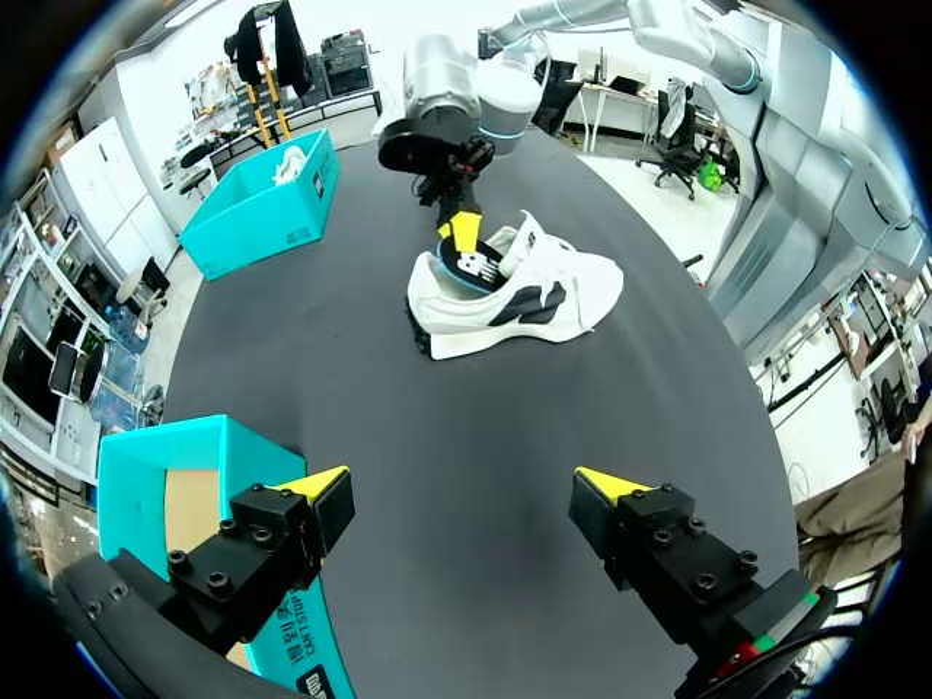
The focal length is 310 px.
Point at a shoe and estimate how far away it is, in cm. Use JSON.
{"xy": [561, 290], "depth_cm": 33.9}
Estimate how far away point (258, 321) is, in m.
0.42
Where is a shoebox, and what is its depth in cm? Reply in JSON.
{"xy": [251, 219], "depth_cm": 42.1}
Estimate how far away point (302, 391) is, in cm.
35.3
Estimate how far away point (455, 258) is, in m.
0.29
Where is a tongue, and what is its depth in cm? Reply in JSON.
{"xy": [532, 233], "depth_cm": 29.8}
